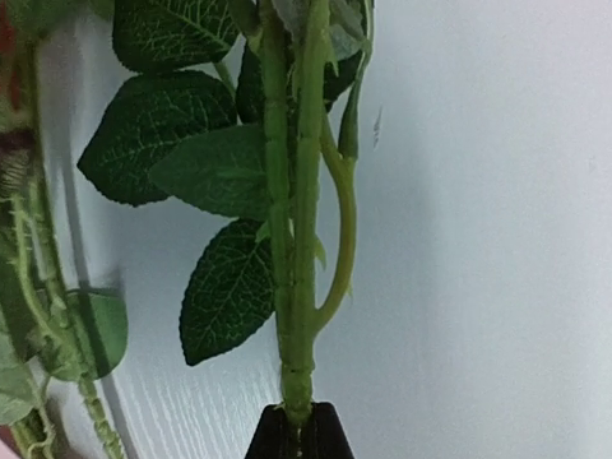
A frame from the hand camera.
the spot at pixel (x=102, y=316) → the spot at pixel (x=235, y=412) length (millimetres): 58
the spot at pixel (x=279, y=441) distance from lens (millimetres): 78
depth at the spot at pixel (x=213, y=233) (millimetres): 142
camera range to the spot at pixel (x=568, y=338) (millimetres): 158
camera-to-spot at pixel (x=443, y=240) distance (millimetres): 151
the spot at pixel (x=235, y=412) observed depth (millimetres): 150
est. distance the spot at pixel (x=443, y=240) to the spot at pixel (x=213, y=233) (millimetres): 79
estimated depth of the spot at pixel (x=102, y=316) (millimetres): 139
